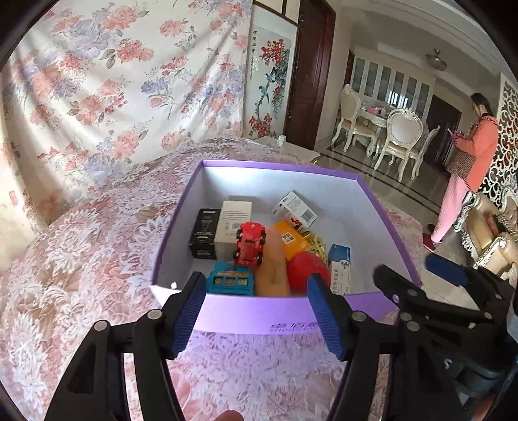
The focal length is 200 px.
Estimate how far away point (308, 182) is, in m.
0.35
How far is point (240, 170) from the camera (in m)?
0.34
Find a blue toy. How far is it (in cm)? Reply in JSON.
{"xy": [229, 278], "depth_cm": 22.9}
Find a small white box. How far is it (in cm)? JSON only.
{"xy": [292, 209], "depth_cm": 33.5}
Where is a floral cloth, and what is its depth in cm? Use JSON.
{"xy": [87, 271], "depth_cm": 26.5}
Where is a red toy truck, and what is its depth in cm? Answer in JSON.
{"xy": [251, 235], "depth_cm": 24.5}
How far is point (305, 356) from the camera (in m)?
0.21
